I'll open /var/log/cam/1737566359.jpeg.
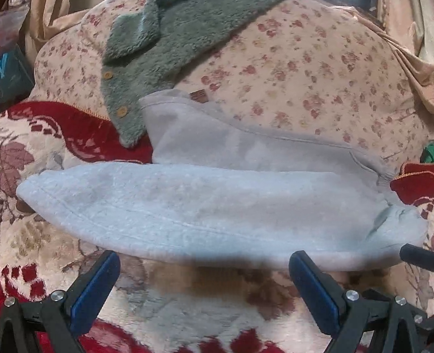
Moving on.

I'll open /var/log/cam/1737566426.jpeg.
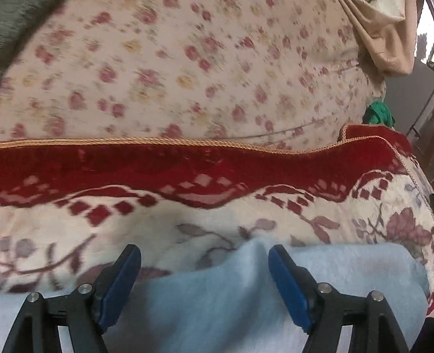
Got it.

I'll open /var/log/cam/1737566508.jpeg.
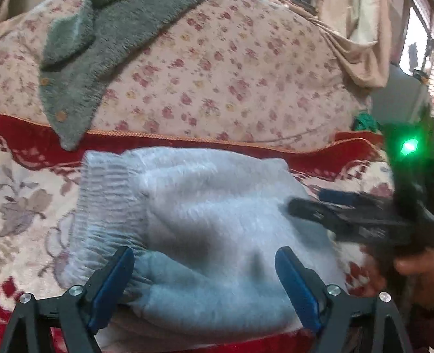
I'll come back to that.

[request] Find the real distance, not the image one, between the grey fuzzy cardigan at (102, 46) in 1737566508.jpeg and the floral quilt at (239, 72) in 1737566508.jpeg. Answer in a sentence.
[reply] That's roughly 373 mm.
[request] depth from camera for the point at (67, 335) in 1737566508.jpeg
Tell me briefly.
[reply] About 35 mm from the camera.
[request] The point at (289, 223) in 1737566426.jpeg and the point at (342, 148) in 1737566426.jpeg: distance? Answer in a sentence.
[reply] That's roughly 303 mm.
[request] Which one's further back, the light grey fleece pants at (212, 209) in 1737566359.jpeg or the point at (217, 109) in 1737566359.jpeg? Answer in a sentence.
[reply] The point at (217, 109) in 1737566359.jpeg is deeper.
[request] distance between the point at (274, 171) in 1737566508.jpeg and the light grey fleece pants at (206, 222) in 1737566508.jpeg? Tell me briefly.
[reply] ~125 mm
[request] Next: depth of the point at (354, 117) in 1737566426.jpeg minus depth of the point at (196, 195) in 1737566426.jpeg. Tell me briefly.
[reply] 209 mm more distance.
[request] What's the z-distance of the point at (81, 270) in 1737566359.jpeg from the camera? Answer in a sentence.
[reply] I'd estimate 173 mm.
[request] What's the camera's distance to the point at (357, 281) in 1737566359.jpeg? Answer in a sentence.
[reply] It's 202 mm away.
